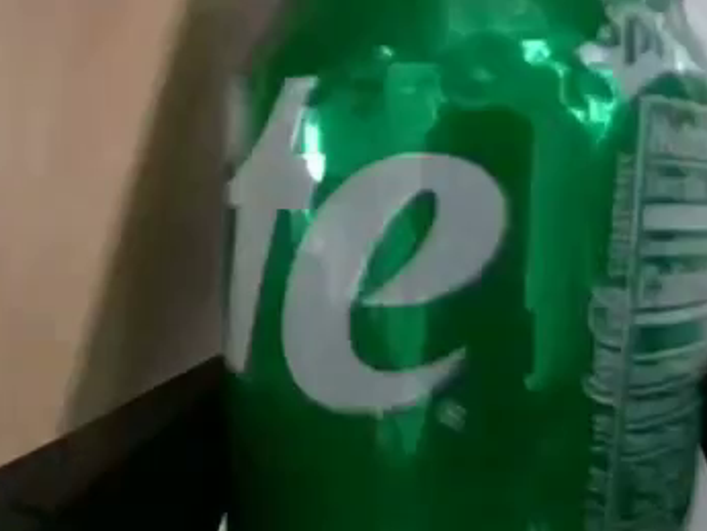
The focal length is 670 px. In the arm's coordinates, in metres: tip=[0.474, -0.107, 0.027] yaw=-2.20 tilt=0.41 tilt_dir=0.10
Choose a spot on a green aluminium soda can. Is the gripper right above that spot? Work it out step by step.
Green aluminium soda can: at (458, 283)
Spot straight below the gripper: (478, 395)
Error right in the image: about 0.006 m, after correcting for the viewing angle (in raw pixels, the point is left of the landing spot)
Error up in the image: about 0.021 m
Image right, in the arm's axes = (cos(yaw), sin(yaw)) = (cos(-2.20), sin(-2.20)) = (-0.589, -0.808)
Image up, in the arm's axes = (-sin(yaw), cos(yaw)) = (0.808, -0.589)
Move = error right * image right + error up * image up = 0.006 * (-0.589, -0.808) + 0.021 * (0.808, -0.589) = (0.013, -0.017) m
New position = tip + move = (0.474, -0.107) + (0.013, -0.017) = (0.487, -0.124) m
Distance to move = sqrt(0.013^2 + (-0.017)^2) = 0.021 m
Lined up (within 0.02 m)? 0.021 >= 0.02, so no
